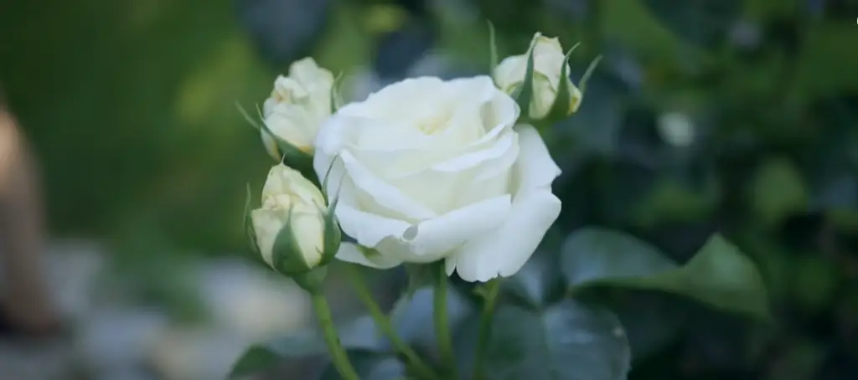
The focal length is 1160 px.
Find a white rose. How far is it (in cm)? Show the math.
Position in the image: (438, 177)
Edges: (317, 143), (559, 212)
Span in pixels = √((559 - 317)² + (212 - 143)²) = 252 px
Real span ≈ 8.0 cm
Depth = focal length · real span / span in pixels = 1160 · 8.0 / 252 = 36.8 cm
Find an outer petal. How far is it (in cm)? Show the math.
Position in the image: (424, 232)
Edges: (348, 235), (508, 216)
Span in pixels = √((508 - 348)² + (235 - 216)²) = 161 px
Real span ≈ 5.0 cm
Depth = focal length · real span / span in pixels = 1160 · 5.0 / 161 = 36.0 cm
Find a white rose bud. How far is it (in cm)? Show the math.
Position in the image: (293, 223)
Edges: (277, 165), (307, 271)
Span in pixels = √((307 - 277)² + (271 - 165)²) = 110 px
Real span ≈ 3.4 cm
Depth = focal length · real span / span in pixels = 1160 · 3.4 / 110 = 35.9 cm
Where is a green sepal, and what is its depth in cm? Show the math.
Position in the image: (526, 84)
Edges: (524, 117), (534, 37)
Span in pixels = √((534 - 524)² + (117 - 37)²) = 81 px
Real span ≈ 2.7 cm
Depth = focal length · real span / span in pixels = 1160 · 2.7 / 81 = 38.7 cm
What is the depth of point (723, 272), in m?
0.406
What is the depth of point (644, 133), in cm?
60.4
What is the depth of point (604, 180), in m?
0.603
